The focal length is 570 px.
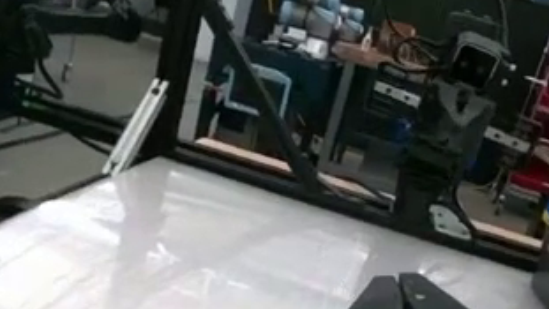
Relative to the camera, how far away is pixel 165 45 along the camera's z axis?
77.7 cm

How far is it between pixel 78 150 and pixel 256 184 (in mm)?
233

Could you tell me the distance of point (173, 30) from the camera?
766 millimetres

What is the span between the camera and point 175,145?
2.689ft

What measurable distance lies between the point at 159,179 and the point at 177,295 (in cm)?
27.6

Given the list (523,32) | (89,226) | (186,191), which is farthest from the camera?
(523,32)

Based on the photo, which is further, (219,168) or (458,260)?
(219,168)

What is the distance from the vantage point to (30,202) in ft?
1.880

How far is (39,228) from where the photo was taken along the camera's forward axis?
513mm

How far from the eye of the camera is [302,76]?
287.5 cm

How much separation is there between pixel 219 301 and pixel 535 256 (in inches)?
18.93

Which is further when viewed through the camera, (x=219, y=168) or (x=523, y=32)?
(x=523, y=32)

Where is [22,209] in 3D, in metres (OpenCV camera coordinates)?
(-0.230, 0.052, 0.549)

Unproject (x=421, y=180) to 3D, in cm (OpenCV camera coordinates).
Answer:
(19.5, 3.5, 74.1)

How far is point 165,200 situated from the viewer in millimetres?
654

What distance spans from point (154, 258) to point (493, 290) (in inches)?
14.98

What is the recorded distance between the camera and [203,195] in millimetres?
698

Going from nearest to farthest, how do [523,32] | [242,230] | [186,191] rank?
[242,230], [186,191], [523,32]

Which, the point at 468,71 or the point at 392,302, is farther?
the point at 468,71

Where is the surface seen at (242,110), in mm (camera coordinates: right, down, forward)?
(-150, -217, 2953)

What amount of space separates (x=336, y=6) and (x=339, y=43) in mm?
177

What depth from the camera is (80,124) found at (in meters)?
0.834

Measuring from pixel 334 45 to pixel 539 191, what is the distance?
1.433 metres
